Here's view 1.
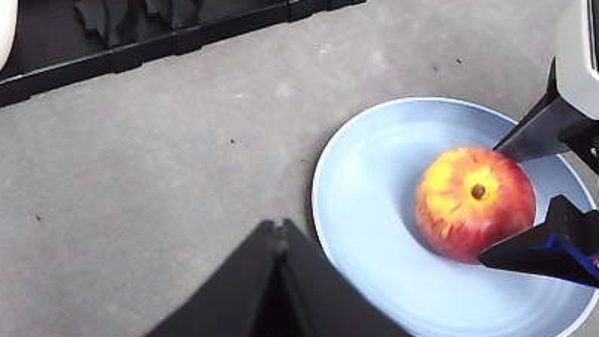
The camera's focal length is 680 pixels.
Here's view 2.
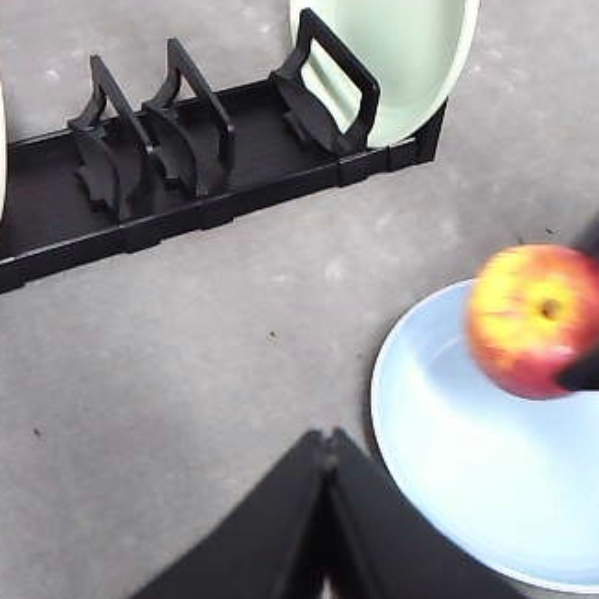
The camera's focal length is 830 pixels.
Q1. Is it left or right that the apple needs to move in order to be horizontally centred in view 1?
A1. Left.

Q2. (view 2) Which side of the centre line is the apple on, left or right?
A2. Right.

